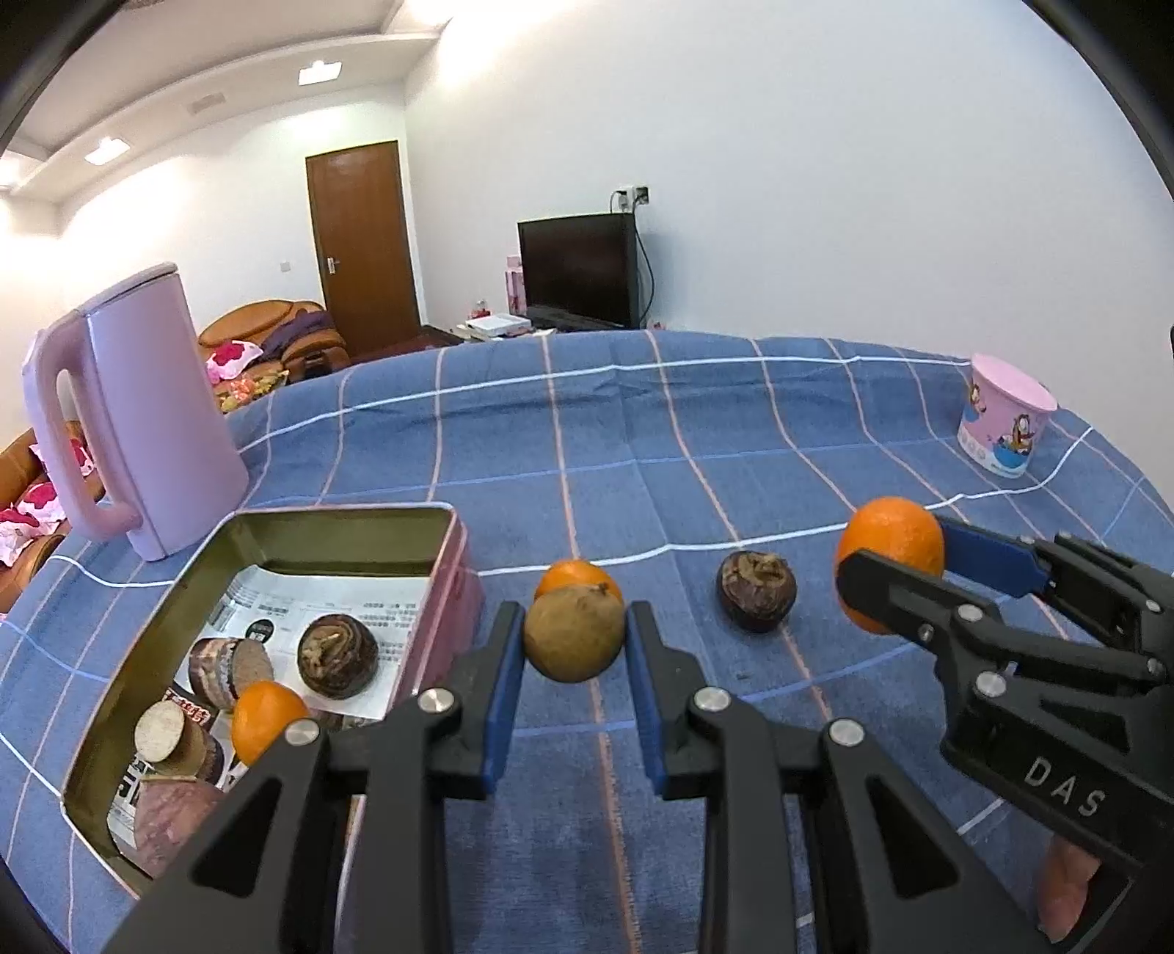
Input: Which one, the dark wrinkled fruit located at (756, 591) or the brown round fruit located at (573, 635), is not the leftmost of the two?
Output: The dark wrinkled fruit.
Input: With a barrier placed midway between the brown round fruit located at (573, 635) and the dark wrinkled fruit located at (756, 591), which side of it in the image, left or right, would the arm reach to grab the brown round fruit located at (573, 635)?
Output: Left.
